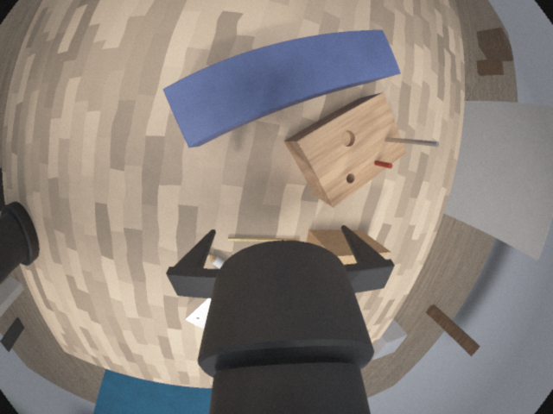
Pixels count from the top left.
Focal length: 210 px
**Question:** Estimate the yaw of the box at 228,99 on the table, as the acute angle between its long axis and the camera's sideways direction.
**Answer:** ~23 degrees

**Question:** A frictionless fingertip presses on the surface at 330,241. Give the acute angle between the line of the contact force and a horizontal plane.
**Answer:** ~0 degrees

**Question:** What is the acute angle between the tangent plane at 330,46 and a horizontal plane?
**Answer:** ~0 degrees

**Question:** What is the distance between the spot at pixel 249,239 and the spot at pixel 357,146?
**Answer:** ~13 cm

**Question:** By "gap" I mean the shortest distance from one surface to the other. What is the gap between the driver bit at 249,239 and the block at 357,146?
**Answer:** ~5 cm

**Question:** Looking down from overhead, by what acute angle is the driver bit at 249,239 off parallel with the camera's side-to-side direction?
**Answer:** ~7 degrees

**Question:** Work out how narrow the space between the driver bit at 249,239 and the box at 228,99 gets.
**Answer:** ~9 cm

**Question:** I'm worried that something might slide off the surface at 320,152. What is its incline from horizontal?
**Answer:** ~0 degrees

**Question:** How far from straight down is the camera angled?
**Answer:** ~22 degrees

